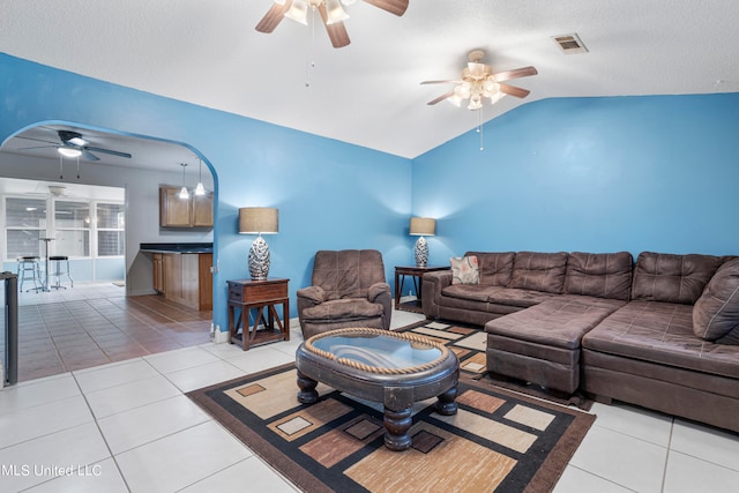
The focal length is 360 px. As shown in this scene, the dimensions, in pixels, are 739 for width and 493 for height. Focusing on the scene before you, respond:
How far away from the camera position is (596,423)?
2215 millimetres

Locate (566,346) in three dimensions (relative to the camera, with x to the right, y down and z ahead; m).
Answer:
(1.37, 0.70, 2.47)

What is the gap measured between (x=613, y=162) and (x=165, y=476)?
199 inches

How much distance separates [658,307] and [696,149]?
179 centimetres

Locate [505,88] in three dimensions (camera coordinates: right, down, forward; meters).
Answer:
(1.29, -1.51, 3.40)

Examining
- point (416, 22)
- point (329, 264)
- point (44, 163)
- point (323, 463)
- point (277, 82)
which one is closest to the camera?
point (323, 463)

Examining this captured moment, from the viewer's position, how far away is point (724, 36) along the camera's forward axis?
8.57ft

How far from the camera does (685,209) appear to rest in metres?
3.79

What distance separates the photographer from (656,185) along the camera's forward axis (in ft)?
13.0

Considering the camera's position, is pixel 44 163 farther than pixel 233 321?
Yes

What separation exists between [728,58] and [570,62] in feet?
3.76

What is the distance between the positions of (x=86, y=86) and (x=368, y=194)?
11.4ft

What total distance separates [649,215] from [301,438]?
4277 millimetres

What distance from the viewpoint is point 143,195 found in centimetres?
717

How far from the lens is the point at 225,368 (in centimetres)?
310

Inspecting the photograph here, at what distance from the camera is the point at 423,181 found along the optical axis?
6016mm

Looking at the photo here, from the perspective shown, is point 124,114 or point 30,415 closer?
point 30,415

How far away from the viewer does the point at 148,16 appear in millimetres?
2484

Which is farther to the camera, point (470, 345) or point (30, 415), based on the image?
point (470, 345)

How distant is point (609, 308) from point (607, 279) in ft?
2.48

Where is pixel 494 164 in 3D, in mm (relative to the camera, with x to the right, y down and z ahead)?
(1818, -1190, 5168)

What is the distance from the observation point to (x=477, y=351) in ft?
11.7

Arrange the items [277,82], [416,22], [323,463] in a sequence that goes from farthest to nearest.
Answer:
[277,82] → [416,22] → [323,463]
